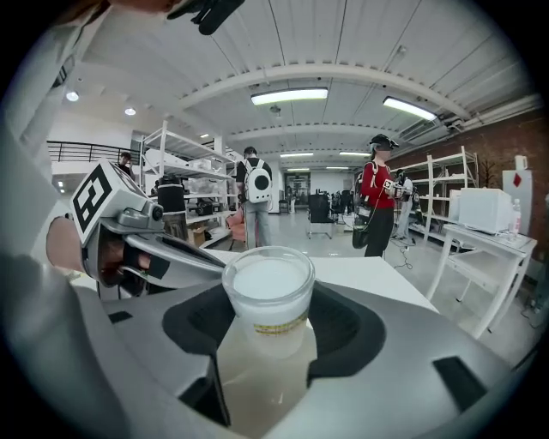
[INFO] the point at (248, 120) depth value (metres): 2.83
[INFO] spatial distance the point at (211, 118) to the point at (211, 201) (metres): 2.09
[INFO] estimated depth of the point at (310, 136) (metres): 3.72
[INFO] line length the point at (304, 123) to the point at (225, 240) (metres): 3.63
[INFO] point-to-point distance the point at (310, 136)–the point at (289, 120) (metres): 1.17
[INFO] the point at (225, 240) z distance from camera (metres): 2.84
